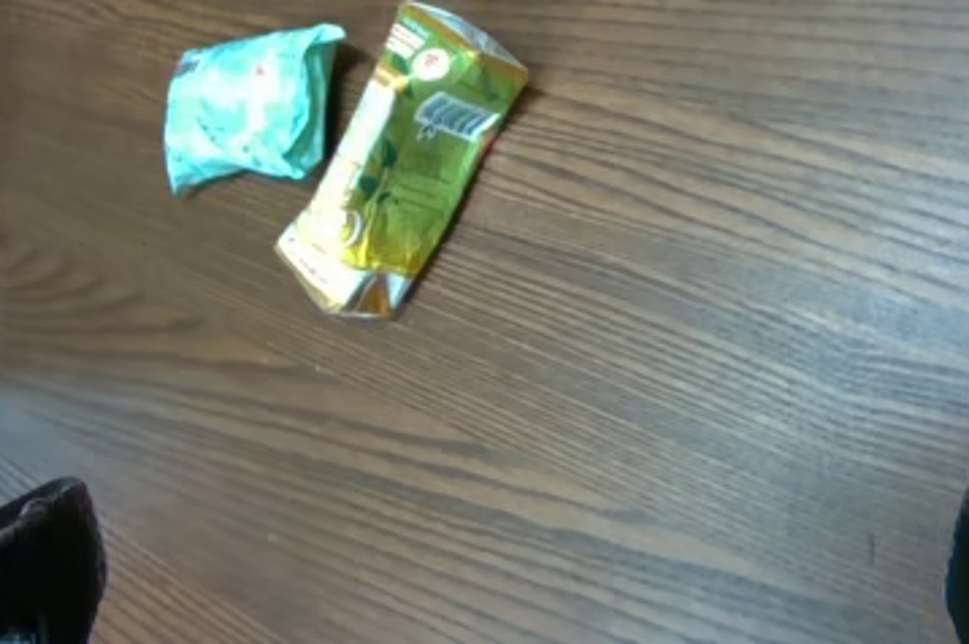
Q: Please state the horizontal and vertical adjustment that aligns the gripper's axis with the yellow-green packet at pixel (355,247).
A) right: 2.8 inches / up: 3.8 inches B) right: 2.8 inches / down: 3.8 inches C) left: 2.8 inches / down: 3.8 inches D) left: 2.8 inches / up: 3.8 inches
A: C) left: 2.8 inches / down: 3.8 inches
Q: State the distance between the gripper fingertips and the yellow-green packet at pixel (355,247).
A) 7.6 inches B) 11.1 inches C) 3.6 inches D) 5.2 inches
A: B) 11.1 inches
